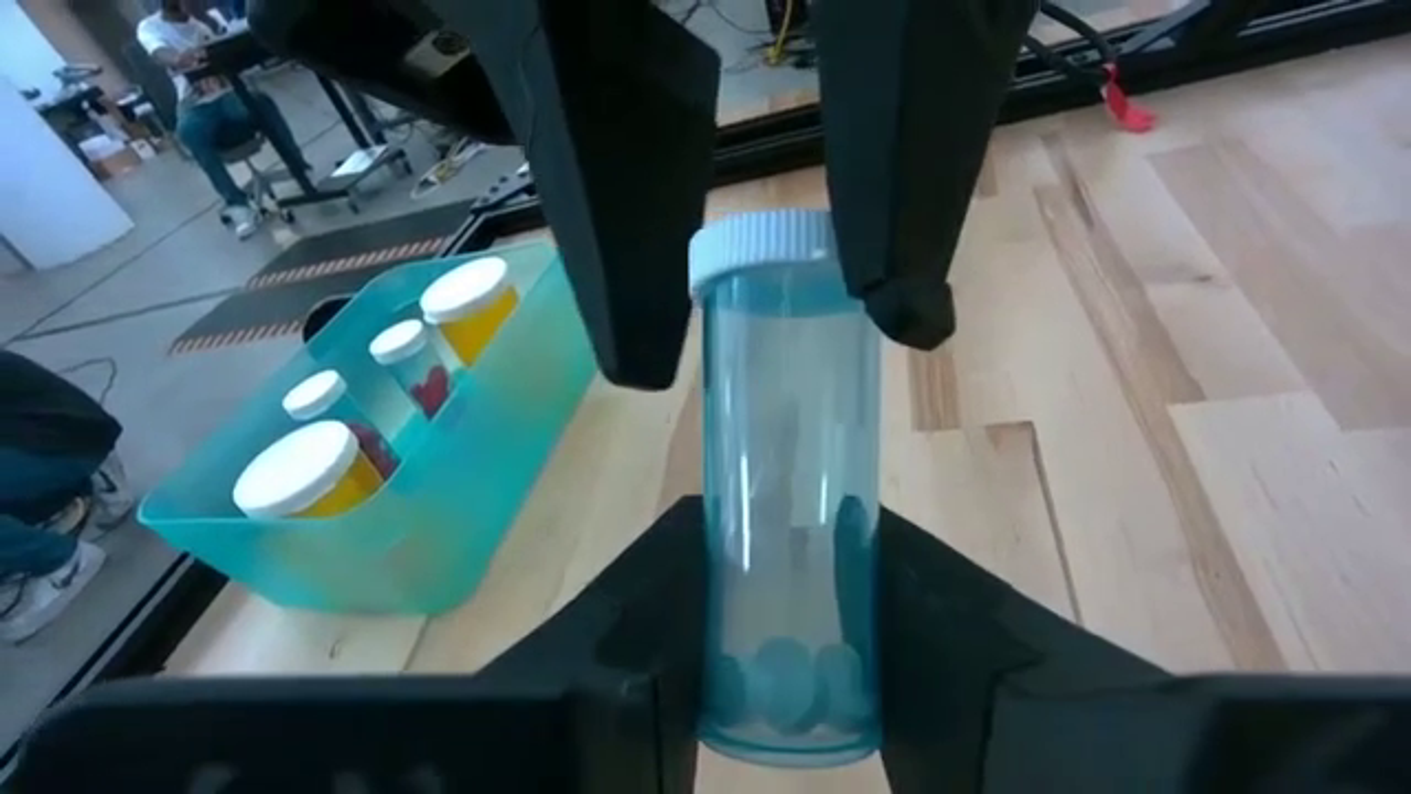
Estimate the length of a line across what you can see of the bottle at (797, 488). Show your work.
Physical span ≈ 2.0 cm
Edges: (704, 490), (875, 487)
Span in the image = sqrt((875 - 704)^2 + (490 - 487)^2) = 171 px
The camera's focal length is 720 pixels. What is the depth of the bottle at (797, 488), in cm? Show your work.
Distance = focal length * physical span / span in the image = 720 * 2.0 / 171 = 8.4 cm
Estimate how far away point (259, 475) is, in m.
0.26
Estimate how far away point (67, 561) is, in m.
2.01
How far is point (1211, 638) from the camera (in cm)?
18.6
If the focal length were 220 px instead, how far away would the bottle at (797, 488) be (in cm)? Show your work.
Distance = focal length * physical span / span in the image = 220 * 2.0 / 171 = 2.6 cm
